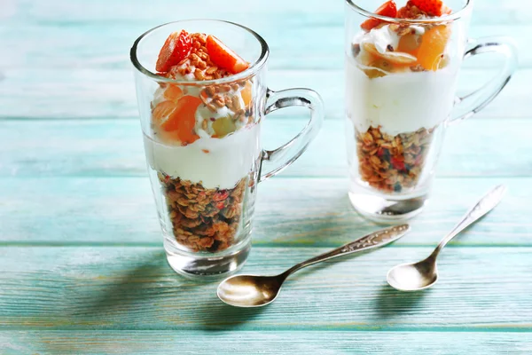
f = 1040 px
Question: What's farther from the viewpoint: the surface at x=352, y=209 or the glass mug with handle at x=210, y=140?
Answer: Probably the surface at x=352, y=209.

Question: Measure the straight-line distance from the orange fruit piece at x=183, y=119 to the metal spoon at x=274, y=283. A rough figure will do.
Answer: 12 cm

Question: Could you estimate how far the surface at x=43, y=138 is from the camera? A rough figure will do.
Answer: I'd say 77 cm.

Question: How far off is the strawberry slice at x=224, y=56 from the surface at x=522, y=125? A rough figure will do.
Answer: 30 cm or so.

